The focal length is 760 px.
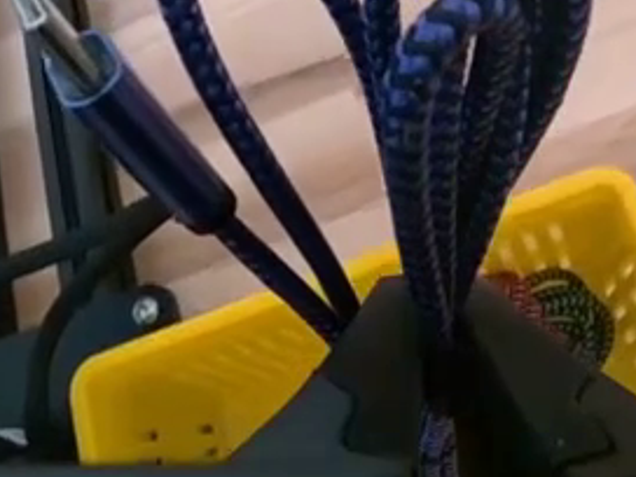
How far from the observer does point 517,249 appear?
7.49 inches

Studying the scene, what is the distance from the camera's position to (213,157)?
11.60 inches

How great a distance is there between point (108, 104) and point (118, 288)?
203mm

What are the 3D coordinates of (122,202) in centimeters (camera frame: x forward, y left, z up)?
(30.4, 7.7, 1.5)

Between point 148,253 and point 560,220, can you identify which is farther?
point 148,253

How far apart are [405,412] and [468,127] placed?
0.031 m

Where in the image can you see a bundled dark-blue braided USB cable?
(438, 64)

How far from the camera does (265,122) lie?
0.954 feet

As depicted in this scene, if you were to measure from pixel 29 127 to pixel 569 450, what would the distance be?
1.022ft

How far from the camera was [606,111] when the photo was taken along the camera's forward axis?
0.805 ft

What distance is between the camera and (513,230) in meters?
0.183

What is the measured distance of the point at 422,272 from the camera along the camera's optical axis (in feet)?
0.274

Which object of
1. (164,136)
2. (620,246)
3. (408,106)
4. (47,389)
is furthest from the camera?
(47,389)

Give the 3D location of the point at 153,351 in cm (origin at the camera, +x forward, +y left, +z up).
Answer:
(20.6, 4.3, -3.0)

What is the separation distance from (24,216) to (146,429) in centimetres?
13.7

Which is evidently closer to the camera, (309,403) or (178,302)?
(309,403)

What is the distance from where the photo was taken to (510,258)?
19.4 cm

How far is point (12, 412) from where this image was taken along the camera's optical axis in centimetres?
26.4
